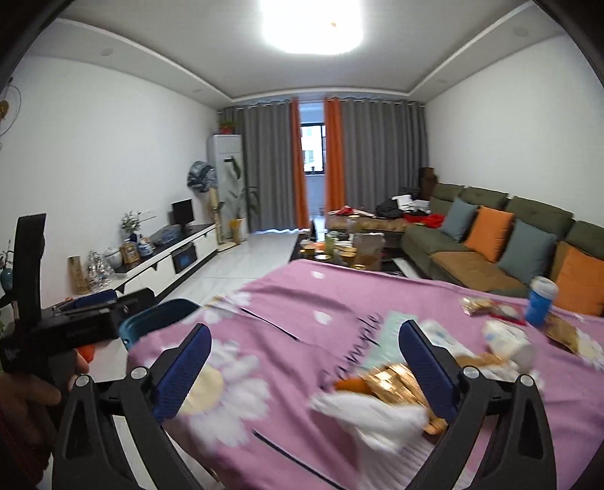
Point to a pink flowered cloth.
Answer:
(302, 313)

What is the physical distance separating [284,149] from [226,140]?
2.946ft

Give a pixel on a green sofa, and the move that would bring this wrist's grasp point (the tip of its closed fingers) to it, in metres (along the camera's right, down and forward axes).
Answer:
(467, 261), offset (1.085, -0.040, 1.138)

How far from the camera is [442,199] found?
229.9 cm

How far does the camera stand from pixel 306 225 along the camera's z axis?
141.14 inches

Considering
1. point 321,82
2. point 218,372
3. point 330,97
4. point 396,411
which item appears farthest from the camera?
point 330,97

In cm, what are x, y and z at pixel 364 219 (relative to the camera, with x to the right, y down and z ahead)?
(61.6, -43.4, 227.0)

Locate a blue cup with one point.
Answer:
[540, 302]

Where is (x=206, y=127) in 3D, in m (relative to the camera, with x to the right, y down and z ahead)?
(-1.452, -1.998, 2.796)

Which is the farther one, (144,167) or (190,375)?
(144,167)

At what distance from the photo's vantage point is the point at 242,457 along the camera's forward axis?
13.2 centimetres

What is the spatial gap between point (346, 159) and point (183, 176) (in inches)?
90.63

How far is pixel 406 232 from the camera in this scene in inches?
83.33

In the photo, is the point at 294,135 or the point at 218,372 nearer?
the point at 218,372

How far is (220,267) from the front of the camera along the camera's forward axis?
2.414m

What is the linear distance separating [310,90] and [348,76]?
62.5 cm

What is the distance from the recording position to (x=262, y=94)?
8.880 feet

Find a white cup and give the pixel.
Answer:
(510,339)

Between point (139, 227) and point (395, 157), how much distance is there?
11.226 ft

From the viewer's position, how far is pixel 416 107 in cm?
270.8

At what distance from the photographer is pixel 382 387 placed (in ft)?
0.570

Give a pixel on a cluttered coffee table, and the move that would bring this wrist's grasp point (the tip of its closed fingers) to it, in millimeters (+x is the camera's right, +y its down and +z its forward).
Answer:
[340,249], offset (183, -103, 1041)
